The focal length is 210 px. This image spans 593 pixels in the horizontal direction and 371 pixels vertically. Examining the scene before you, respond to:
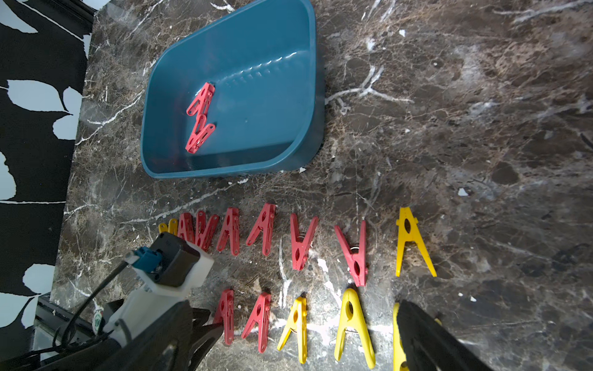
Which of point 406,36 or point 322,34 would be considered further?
point 322,34

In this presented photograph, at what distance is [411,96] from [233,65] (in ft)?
0.77

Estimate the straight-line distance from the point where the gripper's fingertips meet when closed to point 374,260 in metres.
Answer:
0.13

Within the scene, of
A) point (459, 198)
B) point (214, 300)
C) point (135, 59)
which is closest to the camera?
point (459, 198)

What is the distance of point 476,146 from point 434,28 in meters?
0.11

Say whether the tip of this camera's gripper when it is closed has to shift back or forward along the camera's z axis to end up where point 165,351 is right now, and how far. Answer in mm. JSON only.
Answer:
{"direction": "back", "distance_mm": 20}

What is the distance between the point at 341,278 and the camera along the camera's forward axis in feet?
0.69

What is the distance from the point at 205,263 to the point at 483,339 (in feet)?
0.76

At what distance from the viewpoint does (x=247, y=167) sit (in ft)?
0.63

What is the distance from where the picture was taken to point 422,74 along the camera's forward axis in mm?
199

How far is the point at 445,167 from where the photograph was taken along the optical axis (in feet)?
0.60

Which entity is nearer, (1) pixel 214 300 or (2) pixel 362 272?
(2) pixel 362 272

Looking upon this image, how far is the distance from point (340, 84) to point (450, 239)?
178 millimetres

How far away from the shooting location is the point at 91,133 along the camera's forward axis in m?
0.49

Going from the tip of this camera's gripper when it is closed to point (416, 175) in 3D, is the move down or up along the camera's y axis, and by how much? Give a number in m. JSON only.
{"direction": "up", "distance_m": 0.064}

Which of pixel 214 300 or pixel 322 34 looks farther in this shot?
pixel 214 300

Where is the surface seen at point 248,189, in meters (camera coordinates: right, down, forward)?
(-0.059, -0.002, 0.273)

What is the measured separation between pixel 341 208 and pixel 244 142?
15.4 cm

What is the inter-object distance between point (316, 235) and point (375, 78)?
16.6 cm

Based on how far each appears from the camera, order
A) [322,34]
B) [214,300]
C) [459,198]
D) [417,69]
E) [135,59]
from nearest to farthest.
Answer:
[459,198] → [417,69] → [322,34] → [214,300] → [135,59]

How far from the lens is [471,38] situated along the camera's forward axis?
185 mm

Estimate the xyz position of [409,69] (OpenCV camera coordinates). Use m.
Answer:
(0.114, -0.110, 0.204)

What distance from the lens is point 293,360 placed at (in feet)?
0.72

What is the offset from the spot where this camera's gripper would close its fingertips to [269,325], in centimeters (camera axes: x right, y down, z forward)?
(-2.7, 9.3, 14.2)

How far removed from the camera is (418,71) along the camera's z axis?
0.20m

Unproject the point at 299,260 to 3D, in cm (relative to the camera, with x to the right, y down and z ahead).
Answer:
(0.6, 6.8, 21.8)

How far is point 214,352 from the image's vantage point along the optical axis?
26.7 cm
